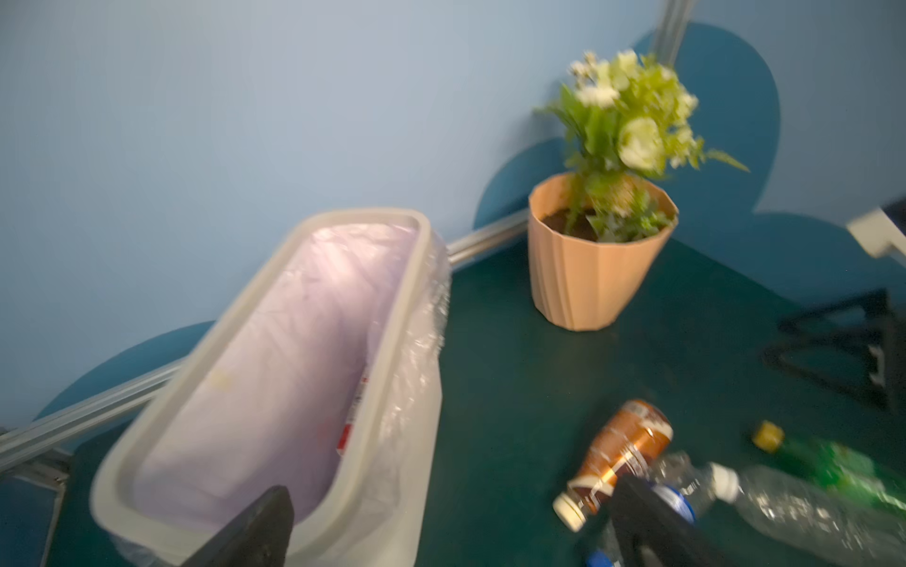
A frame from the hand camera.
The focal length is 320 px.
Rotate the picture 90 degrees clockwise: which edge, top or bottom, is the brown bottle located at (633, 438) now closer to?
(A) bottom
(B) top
A
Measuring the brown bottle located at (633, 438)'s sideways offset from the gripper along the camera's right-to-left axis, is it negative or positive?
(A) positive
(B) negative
B
